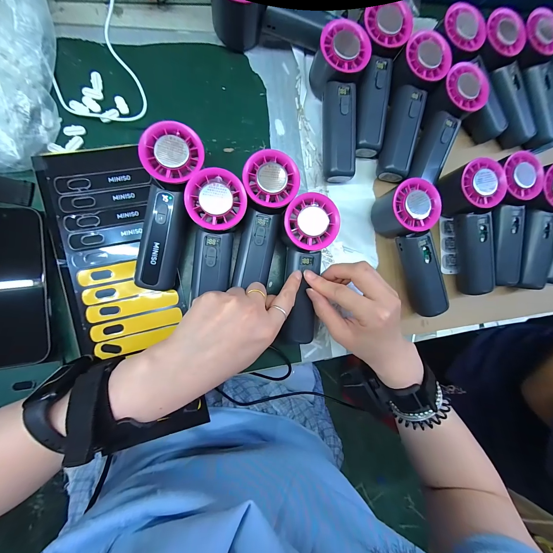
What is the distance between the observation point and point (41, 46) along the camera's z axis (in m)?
0.239

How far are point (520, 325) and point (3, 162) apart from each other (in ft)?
2.824

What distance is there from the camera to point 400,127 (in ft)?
0.949

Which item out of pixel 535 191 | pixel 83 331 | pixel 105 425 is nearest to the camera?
pixel 105 425

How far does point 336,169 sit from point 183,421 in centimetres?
32.4

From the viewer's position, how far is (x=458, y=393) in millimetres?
490

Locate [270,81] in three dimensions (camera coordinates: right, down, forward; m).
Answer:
(-0.008, -0.241, 0.301)

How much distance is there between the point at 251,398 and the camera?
350 millimetres

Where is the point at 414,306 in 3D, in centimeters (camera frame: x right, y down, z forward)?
(17.5, 3.7, 30.9)

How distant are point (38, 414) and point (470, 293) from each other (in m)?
0.434

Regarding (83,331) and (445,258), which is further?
(445,258)

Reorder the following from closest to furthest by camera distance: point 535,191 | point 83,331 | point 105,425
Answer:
1. point 105,425
2. point 83,331
3. point 535,191

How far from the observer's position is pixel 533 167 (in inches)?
11.39

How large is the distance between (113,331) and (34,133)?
212 mm

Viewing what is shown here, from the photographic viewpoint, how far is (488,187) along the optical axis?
27.8 centimetres

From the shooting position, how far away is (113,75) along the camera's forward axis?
27.0 cm

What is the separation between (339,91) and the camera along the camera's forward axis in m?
0.272

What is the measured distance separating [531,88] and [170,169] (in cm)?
46.9

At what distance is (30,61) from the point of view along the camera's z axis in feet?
0.777

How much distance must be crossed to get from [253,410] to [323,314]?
0.185m

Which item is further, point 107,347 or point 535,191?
point 535,191

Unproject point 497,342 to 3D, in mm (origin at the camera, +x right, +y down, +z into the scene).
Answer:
(452, 134, 500)

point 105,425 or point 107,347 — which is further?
point 107,347
